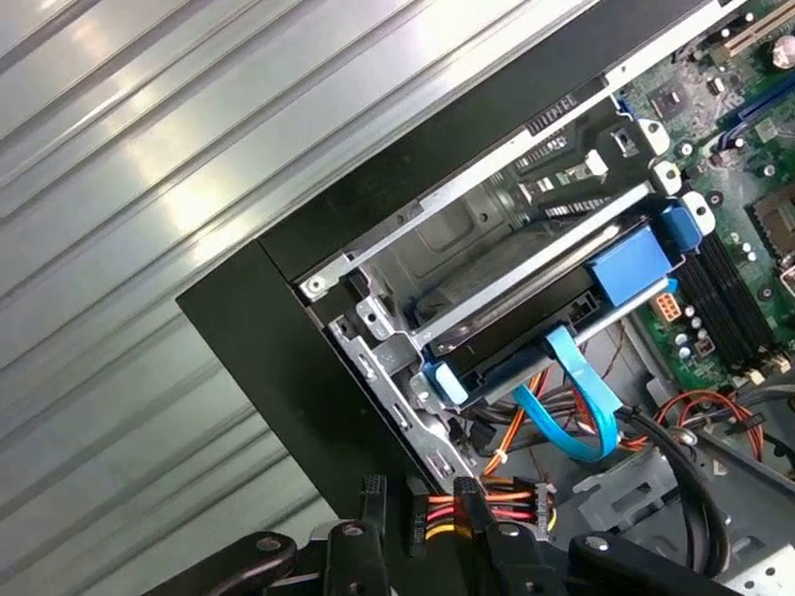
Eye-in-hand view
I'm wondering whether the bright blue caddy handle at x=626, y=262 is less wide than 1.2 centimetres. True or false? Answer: False.
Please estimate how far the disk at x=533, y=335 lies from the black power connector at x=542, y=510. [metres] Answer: Around 0.064 metres.
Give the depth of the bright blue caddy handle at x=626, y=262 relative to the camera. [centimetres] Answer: Around 18.5 centimetres.
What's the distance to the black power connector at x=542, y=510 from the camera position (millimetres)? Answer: Around 177 millimetres.
